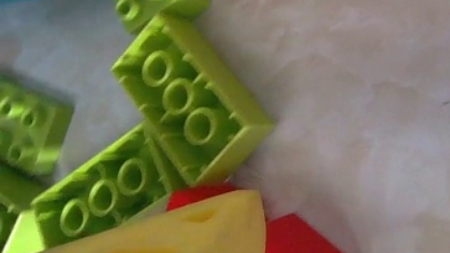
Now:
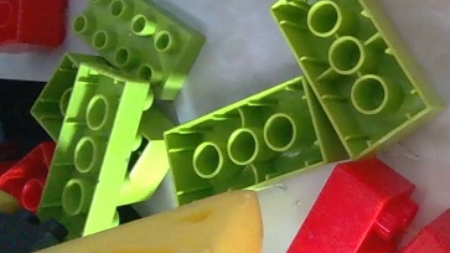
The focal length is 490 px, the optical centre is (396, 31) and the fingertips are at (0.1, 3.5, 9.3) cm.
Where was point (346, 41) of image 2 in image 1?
[176, 84]
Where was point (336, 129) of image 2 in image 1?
[175, 163]
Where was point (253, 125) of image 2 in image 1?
[110, 177]
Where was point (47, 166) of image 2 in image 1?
out of view
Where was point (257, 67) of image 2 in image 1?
[121, 124]
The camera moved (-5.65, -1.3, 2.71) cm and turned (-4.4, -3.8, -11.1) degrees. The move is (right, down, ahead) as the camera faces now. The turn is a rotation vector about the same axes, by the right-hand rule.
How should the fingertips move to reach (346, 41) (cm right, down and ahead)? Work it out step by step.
Match in image 1: (176, 84)
Lens distortion: small
With the camera's turn undone = (176, 84) rotated by (4.4, 3.8, 11.1) degrees = (212, 7)
Parallax in x = 212 - 346 = -134 px
Pixels from centre = 212 - 396 = -184 px
Depth = (focal length * move right - pixels from centre * move ahead) / parallax = (490 * (-5.65) - (-184) * 2.71) / (-134) = (-2768.5 - (-498.64)) / (-134) = -2269.86 / (-134) = 16.9 cm
Right of the camera = (x - centre x) * depth / focal length = (346 - 396) * 16.9 / 490 = -1.7 cm
Down from the camera = (y - centre y) * depth / focal length = (41 - 31) * 16.9 / 490 = 0.3 cm
Offset = (right, down, depth) - fingertips = (-1.7, 0.3, 16.9) - (0.1, 3.5, 9.3) = (-1.8, -3.2, 7.6) cm
Is that point where the fingertips would close? no
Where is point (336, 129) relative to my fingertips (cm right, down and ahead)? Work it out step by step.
Match in image 1: (175, 163)
Lens distortion: small
With the camera's turn undone = (175, 163) rotated by (4.4, 3.8, 11.1) degrees = (199, 81)
Parallax in x = 199 - 336 = -137 px
Pixels from centre = 199 - 396 = -197 px
Depth = (focal length * move right - pixels from centre * move ahead) / parallax = (490 * (-5.65) - (-197) * 2.71) / (-137) = (-2768.5 - (-533.87)) / (-137) = -2234.63 / (-137) = 16.3 cm
Right of the camera = (x - centre x) * depth / focal length = (336 - 396) * 16.3 / 490 = -2.0 cm
Down from the camera = (y - centre y) * depth / focal length = (129 - 31) * 16.3 / 490 = 3.3 cm
Offset = (right, down, depth) - fingertips = (-2.0, 3.3, 16.3) - (0.1, 3.5, 9.3) = (-2.1, -0.2, 7.0) cm
Is that point where the fingertips would close? no
